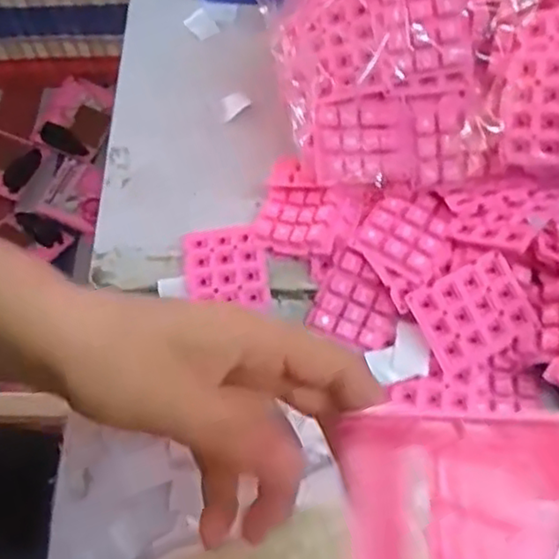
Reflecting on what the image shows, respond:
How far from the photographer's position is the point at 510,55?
0.364m

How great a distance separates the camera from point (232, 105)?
483 mm

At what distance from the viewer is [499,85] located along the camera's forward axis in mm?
367

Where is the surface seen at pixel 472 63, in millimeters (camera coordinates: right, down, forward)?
(109, -123, 377)

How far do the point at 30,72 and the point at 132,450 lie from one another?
1.121m

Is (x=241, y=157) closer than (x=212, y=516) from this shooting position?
No

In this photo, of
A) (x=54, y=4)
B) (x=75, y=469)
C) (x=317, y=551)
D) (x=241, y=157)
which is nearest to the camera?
(x=317, y=551)

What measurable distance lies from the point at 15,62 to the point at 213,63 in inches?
37.17

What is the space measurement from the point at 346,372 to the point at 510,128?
0.584ft

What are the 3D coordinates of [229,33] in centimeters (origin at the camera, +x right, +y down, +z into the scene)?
(-4.0, -19.5, 51.5)

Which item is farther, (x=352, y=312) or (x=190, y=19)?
(x=190, y=19)

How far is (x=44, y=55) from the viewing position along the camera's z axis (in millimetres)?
1260

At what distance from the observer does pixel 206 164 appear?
1.502 feet

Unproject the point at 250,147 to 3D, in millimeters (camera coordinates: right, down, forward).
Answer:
(-21, -93, 463)

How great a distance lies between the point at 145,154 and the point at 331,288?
16.6 centimetres

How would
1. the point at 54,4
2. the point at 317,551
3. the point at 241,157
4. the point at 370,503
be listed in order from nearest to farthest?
the point at 370,503 < the point at 317,551 < the point at 241,157 < the point at 54,4

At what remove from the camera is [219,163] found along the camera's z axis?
457 mm

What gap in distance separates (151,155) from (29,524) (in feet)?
0.804

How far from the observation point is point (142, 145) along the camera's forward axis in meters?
0.468

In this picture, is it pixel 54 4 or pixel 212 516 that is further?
pixel 54 4

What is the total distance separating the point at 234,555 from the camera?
341 mm

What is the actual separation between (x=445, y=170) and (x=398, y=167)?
28 mm

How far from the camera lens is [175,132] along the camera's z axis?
1.530 ft
